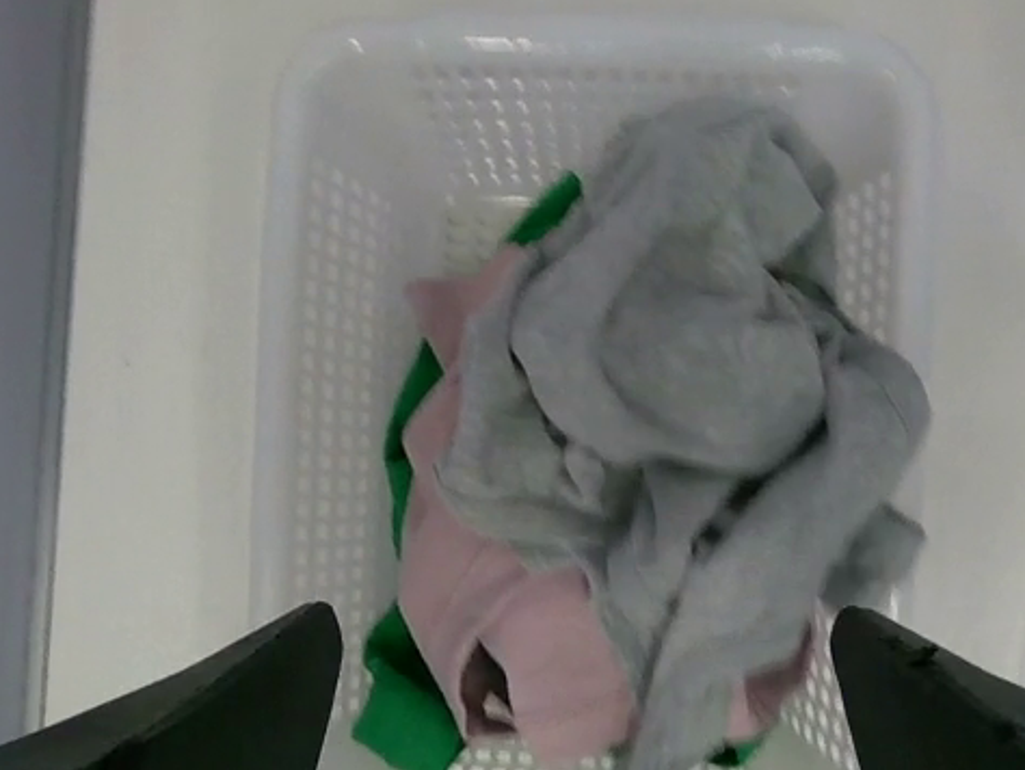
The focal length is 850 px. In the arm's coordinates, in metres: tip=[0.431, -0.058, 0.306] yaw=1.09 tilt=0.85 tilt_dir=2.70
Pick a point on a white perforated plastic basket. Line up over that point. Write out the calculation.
White perforated plastic basket: pixel (344, 243)
Spot straight below the gripper: (617, 555)
Offset right in the image ~ -0.125 m
Offset up in the image ~ 0.133 m
Image right, in the arm's axes = (cos(yaw), sin(yaw)) = (cos(1.09), sin(1.09)) = (0.462, 0.887)
Image up, in the arm's axes = (-sin(yaw), cos(yaw)) = (-0.887, 0.462)
Move = offset right * image right + offset up * image up = -0.125 * (0.462, 0.887) + 0.133 * (-0.887, 0.462) = (-0.176, -0.049) m
Target = tip + move = (0.431, -0.058) + (-0.176, -0.049) = (0.255, -0.107) m
Distance to move = sqrt((-0.176)**2 + (-0.049)**2) = 0.183 m
Lined up already (within 0.02 m)? 0.183 >= 0.02, so no
